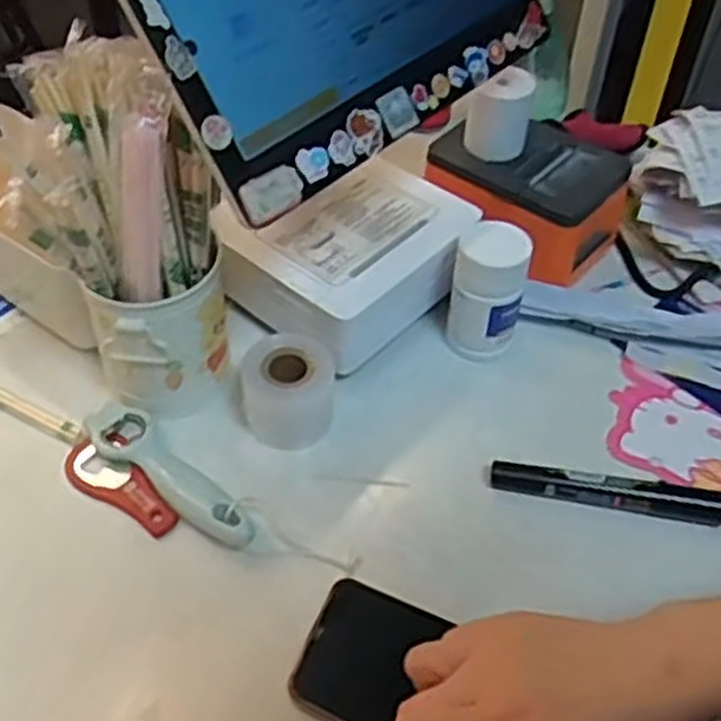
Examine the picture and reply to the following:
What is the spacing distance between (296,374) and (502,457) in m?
0.145

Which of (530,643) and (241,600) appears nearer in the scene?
(530,643)

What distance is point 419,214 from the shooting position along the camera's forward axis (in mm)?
651

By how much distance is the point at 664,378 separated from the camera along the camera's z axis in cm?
64.6

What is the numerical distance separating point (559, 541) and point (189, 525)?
228 millimetres

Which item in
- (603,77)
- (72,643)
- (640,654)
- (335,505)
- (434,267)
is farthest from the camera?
(603,77)

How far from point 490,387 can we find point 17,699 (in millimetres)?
359

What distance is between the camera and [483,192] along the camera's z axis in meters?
0.658

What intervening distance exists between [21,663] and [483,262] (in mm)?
372

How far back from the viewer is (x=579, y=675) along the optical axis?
0.409 meters

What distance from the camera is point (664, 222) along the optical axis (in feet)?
2.303

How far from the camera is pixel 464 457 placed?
0.597m

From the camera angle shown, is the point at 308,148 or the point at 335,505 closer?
the point at 308,148

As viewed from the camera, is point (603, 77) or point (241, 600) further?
point (603, 77)

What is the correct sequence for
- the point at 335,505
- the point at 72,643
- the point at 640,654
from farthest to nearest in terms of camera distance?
the point at 335,505 > the point at 72,643 > the point at 640,654

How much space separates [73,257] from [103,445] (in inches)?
5.72

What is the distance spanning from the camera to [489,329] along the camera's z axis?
2.069 ft

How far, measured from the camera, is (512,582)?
0.545 metres

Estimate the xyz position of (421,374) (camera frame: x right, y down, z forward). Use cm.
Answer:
(4.2, 0.9, 62.7)

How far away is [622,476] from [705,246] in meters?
0.210

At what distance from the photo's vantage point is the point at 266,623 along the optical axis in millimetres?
507

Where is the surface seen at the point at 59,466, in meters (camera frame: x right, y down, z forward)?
(-0.200, 0.071, 0.570)

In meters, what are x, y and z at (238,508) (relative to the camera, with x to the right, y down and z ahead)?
(-0.075, 0.089, 0.536)
